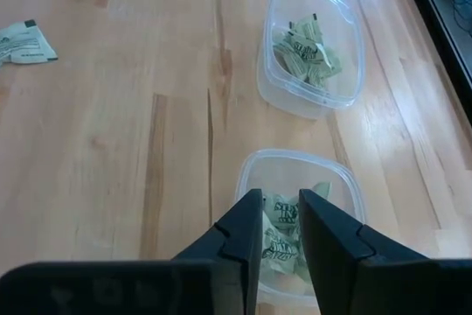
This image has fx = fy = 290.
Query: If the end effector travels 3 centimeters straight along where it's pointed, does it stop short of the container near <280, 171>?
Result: yes
